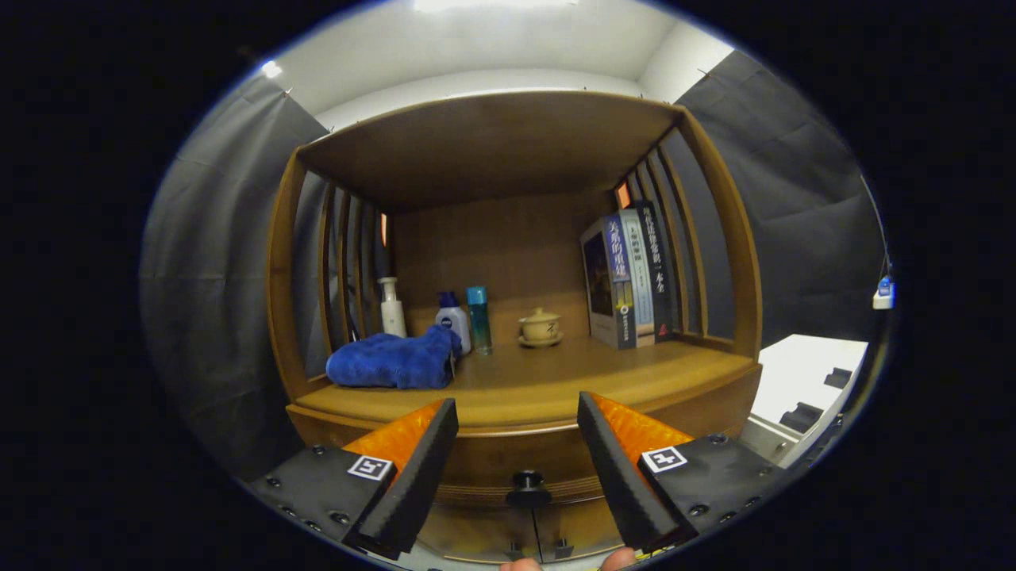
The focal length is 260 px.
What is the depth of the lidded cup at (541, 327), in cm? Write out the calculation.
Actual span ≈ 7.9 cm
Edges: (519, 327), (559, 327)
Span in pixels = 559 − 519 = 40 px
Distance from the camera = focal length × actual span ÷ span in pixels = 260 × 7.9 ÷ 40 = 51.4 cm
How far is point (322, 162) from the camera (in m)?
0.272
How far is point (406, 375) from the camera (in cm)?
27.3
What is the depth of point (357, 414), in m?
0.187
